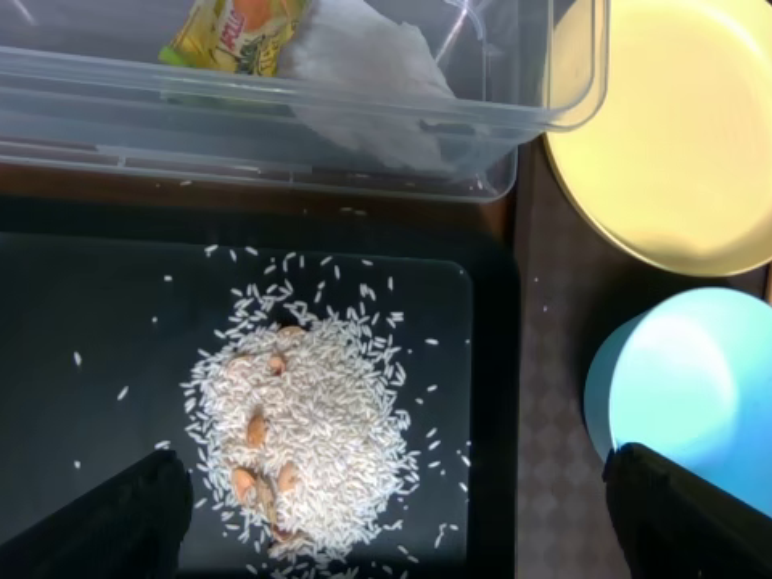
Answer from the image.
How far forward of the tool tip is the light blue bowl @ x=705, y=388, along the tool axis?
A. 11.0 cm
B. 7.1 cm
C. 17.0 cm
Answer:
C.
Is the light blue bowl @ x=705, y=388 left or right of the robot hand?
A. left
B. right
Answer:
B.
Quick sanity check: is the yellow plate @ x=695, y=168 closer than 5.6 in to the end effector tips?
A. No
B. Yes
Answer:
A.
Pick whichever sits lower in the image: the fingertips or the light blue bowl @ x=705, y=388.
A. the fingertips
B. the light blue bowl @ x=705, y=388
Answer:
A.
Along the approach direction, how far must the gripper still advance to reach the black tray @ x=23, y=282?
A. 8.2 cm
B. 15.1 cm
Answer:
B.
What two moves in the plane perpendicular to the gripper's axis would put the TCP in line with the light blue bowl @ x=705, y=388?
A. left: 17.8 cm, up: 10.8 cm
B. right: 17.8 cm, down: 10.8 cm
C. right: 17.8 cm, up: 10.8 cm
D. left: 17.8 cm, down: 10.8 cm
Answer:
B.
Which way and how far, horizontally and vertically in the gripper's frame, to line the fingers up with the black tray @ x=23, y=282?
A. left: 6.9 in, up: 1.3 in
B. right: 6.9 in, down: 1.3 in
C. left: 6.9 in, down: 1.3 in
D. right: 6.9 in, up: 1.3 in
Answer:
C.
